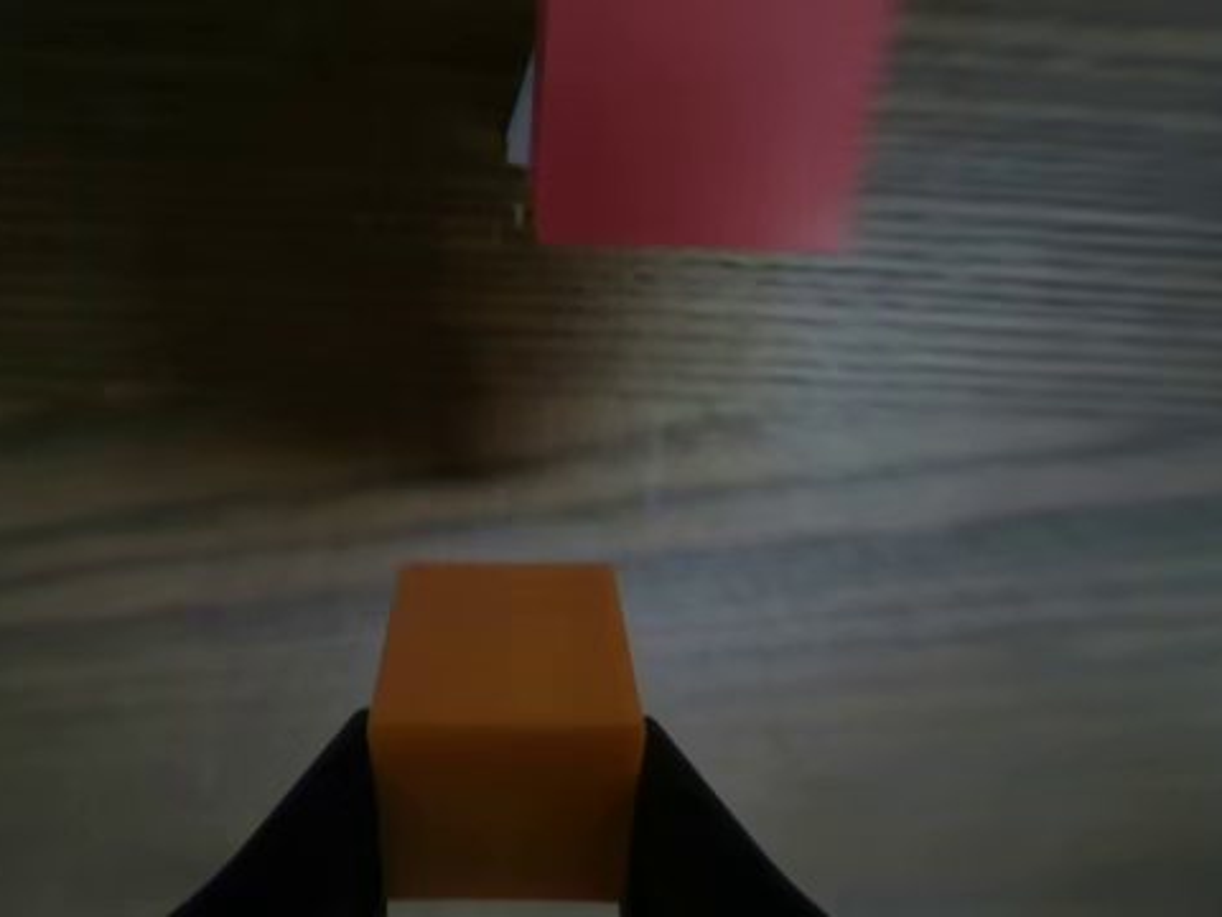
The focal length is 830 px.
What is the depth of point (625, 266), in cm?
12.6
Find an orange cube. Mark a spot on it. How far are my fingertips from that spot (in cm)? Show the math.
Where the fingertips would meet: at (495, 766), depth ~ 9.6 cm
Orange cube: at (507, 734), depth ~ 7.7 cm
Forward = object depth - fingertip depth = 7.7 - 9.6 = -1.9 cm
Right of the fingertips ~ 0.1 cm
Down from the fingertips ~ -1.0 cm
Straight-line distance = sqrt(forward**2 + right**2 + down**2) = sqrt((-1.9)**2 + 0.1**2 + (-1.0)**2) = 2.1 cm
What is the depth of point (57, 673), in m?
0.160
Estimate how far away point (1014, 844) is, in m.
0.180
